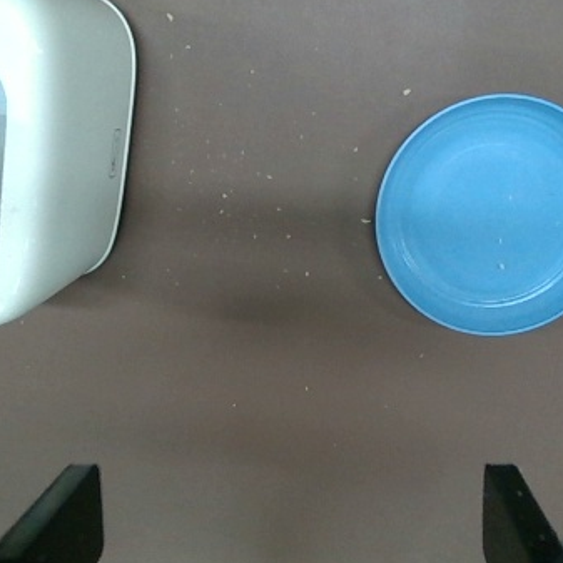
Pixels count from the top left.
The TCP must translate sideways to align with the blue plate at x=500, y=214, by 5.7 inches to the right.
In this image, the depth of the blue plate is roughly 21.2 inches.
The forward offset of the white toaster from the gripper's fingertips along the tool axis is 8.7 inches.
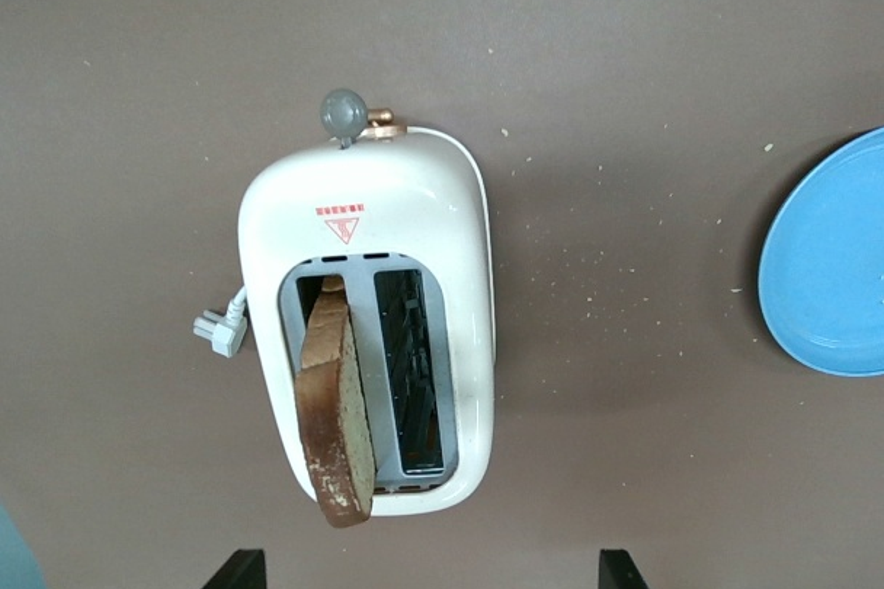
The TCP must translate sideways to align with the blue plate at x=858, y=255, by 12.5 inches to the right.
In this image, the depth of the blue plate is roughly 17.4 inches.
